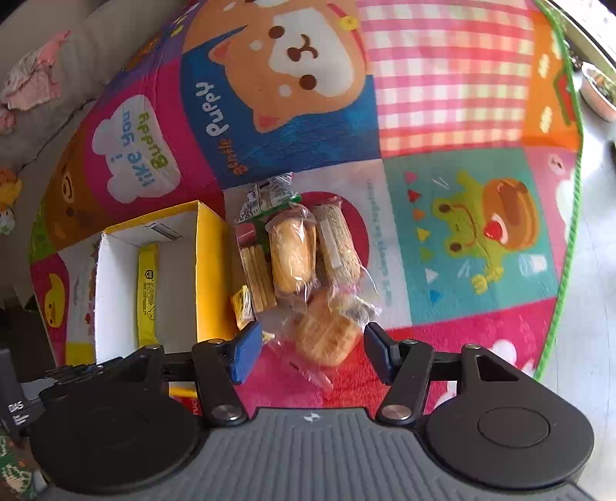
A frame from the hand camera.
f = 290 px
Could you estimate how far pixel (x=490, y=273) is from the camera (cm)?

26.4 cm.

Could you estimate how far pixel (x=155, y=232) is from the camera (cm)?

31.7 cm.

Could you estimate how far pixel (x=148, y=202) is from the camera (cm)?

34.4 cm.

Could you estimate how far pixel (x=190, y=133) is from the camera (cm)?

27.6 cm.

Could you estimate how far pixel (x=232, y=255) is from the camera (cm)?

32.5 cm.

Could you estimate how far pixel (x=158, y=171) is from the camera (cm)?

30.9 cm.

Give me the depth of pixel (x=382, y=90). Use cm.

24.3 cm, roughly.

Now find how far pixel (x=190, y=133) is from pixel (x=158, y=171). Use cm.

Looks like 7.1 cm.

